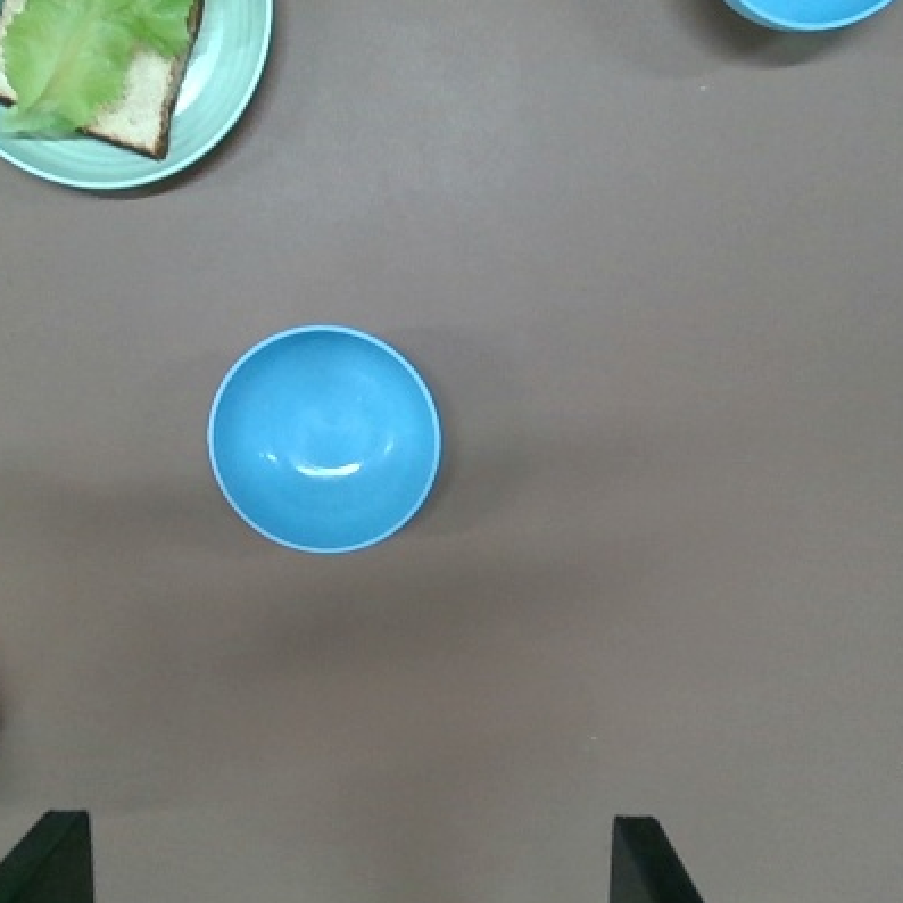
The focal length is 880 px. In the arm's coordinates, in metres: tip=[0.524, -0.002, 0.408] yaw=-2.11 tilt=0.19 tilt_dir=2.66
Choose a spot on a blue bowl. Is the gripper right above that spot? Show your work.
Blue bowl: at (321, 424)
Spot straight below the gripper: (385, 426)
Offset right in the image: about -0.040 m
Offset up in the image: about 0.002 m
Image right, in the arm's axes = (cos(yaw), sin(yaw)) = (cos(-2.11), sin(-2.11)) = (-0.513, -0.858)
Image up, in the arm's axes = (-sin(yaw), cos(yaw)) = (0.858, -0.513)
Move = offset right * image right + offset up * image up = -0.040 * (-0.513, -0.858) + 0.002 * (0.858, -0.513) = (0.022, 0.033) m
New position = tip + move = (0.524, -0.002) + (0.022, 0.033) = (0.546, 0.031) m
Length of the move = sqrt(0.022^2 + 0.033^2) = 0.040 m
Lined up (within 0.02 m)? 0.040 >= 0.02, so no
